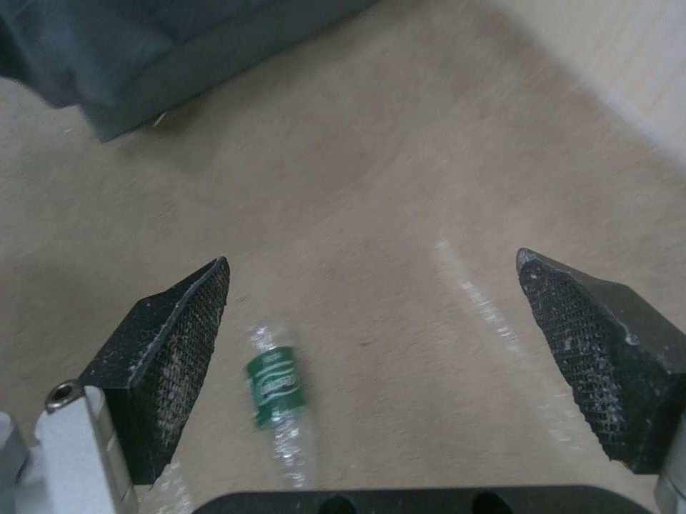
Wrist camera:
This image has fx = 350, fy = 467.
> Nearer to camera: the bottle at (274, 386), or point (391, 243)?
bottle at (274, 386)
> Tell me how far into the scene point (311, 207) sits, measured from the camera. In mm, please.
577
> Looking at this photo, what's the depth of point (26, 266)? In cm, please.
51.4
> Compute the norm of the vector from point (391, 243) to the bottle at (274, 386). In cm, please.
25.2
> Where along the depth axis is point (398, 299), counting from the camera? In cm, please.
52.5
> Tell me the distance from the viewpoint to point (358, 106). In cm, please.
66.3
